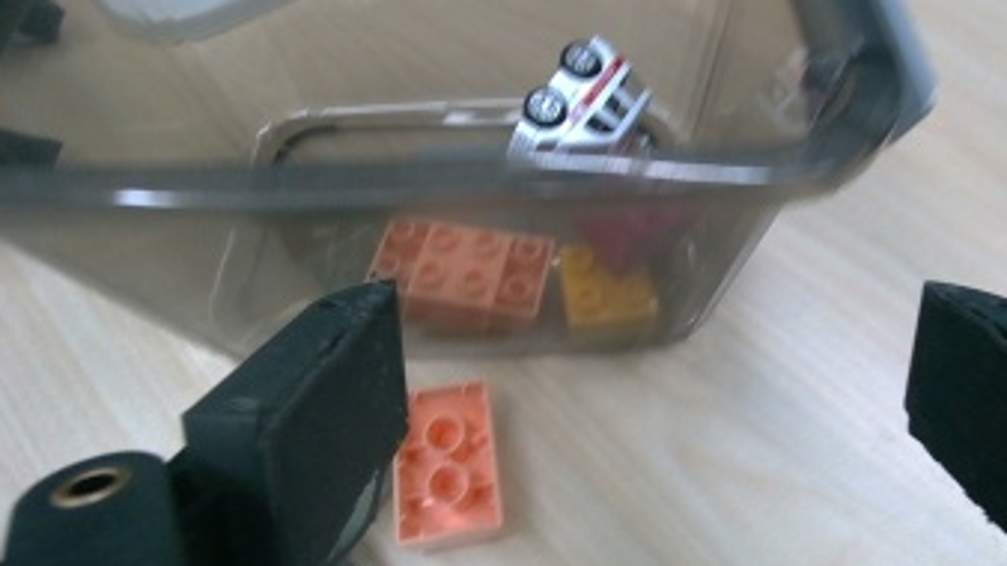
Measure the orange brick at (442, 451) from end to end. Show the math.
True span ≈ 4.9 cm
Edges: (436, 389), (451, 543)
Span in the image = √((451 - 436)² + (543 - 389)²) = 155 px
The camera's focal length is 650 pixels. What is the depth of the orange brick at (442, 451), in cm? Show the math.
Distance from the camera = focal length × true span / span in the image = 650 × 4.9 / 155 = 20.5 cm
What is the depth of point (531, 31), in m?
0.334
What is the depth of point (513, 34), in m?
0.332
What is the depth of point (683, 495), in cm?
22.2
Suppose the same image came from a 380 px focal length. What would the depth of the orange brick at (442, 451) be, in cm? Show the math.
Distance from the camera = focal length × true span / span in the image = 380 × 4.9 / 155 = 12.0 cm
